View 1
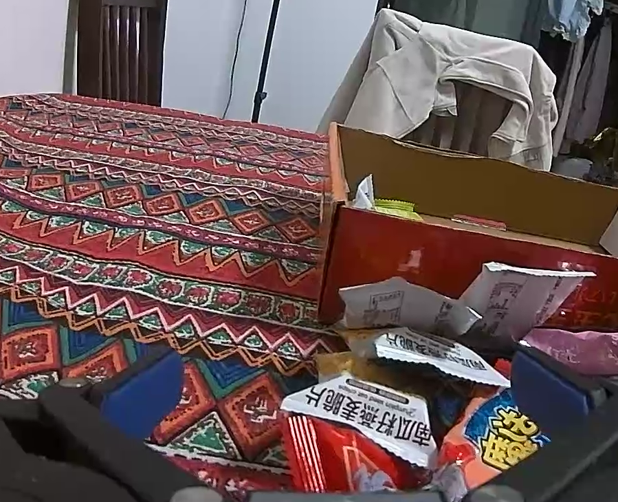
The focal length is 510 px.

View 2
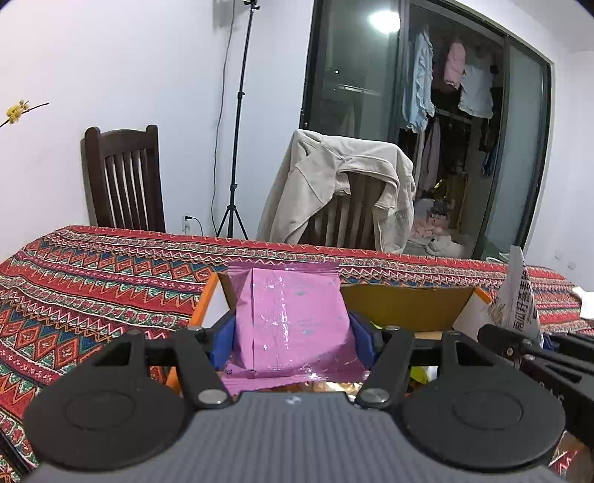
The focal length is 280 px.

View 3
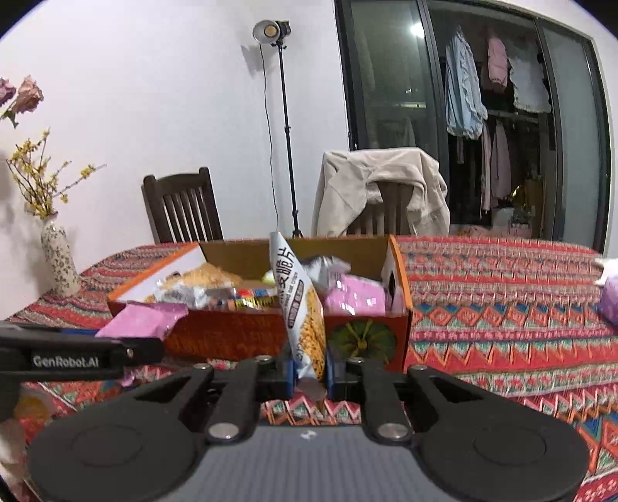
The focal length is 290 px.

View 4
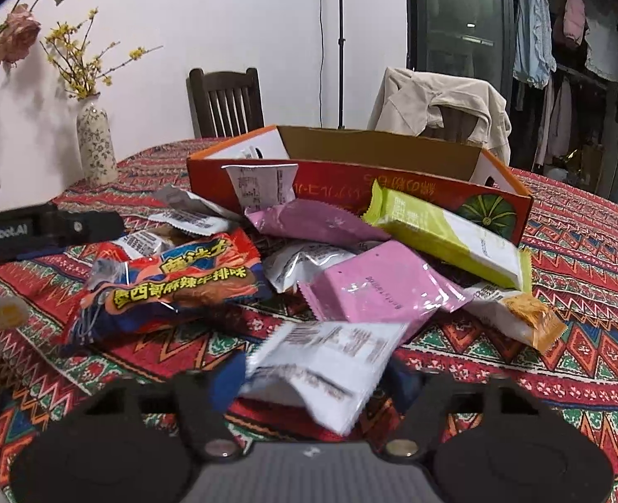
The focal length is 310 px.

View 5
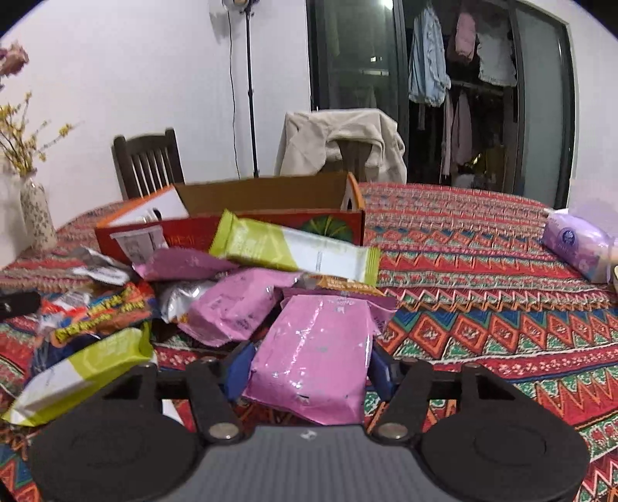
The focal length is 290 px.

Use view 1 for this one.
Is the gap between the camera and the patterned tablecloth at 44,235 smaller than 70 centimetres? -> yes
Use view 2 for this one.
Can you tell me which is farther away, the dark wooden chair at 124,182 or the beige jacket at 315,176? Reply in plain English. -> That would be the beige jacket.
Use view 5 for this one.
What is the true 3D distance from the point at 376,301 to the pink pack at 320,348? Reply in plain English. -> 4.8 centimetres
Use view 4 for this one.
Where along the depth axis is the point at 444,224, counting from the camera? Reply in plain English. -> I'd say 20.9 centimetres.
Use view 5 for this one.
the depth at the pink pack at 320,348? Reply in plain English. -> Maybe 12.5 centimetres.
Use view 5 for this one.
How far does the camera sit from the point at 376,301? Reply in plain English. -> It's roughly 15.6 centimetres from the lens.
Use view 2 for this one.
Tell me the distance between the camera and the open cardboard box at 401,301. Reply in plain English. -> Looks like 30.1 centimetres.
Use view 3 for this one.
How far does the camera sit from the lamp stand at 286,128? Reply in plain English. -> I'd estimate 165.7 centimetres.
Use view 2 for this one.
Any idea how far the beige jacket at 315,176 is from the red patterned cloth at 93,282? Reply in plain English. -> I get 84.2 centimetres.
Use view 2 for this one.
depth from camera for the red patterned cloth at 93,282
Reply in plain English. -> Its depth is about 33.4 centimetres.
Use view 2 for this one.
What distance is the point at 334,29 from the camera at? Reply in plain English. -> About 147.8 centimetres from the camera.
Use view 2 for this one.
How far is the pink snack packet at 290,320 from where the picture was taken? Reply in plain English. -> The camera is 13.9 centimetres from the pink snack packet at 290,320.
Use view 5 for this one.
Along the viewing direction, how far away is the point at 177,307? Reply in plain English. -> Approximately 22.3 centimetres.
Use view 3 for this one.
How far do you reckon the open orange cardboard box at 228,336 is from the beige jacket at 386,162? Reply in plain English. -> I'd say 105.3 centimetres.
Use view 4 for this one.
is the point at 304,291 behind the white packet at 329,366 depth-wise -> yes
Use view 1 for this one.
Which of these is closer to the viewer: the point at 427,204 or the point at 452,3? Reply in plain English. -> The point at 427,204, by the look of it.
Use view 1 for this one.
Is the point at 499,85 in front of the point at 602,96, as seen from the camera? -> yes
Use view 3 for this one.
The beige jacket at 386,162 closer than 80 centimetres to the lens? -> no
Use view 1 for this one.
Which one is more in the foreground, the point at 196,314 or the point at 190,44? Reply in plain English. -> Looks like the point at 196,314.
